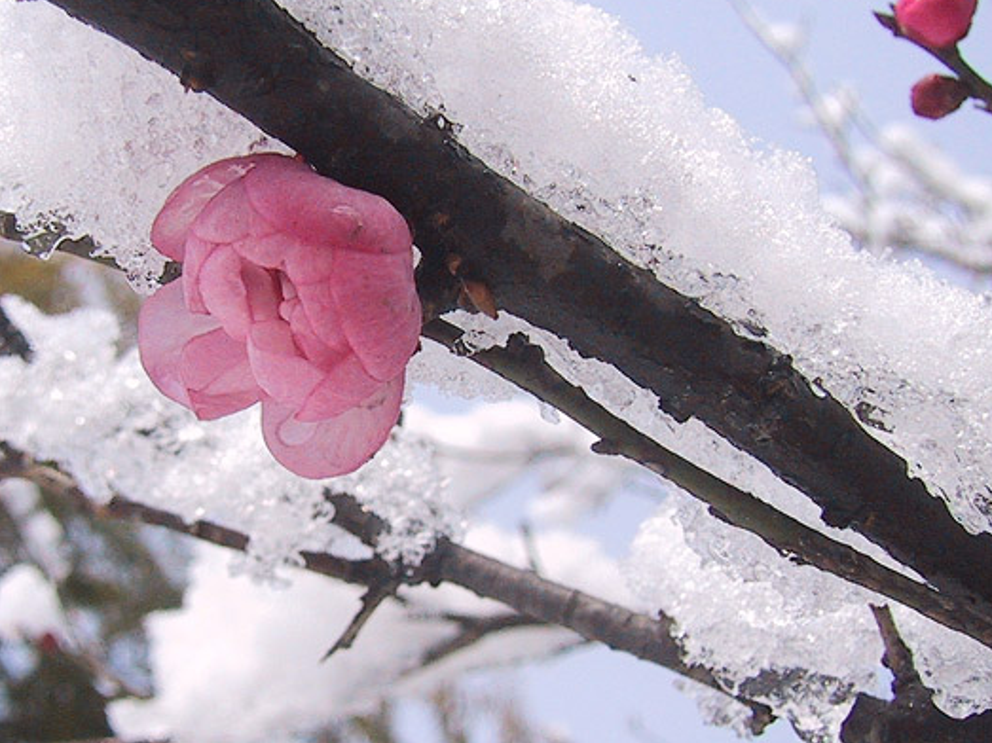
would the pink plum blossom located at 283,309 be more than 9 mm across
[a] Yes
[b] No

[a]

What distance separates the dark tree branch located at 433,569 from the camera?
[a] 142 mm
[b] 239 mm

[a]

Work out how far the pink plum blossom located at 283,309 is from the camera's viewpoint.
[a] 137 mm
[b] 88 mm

[b]

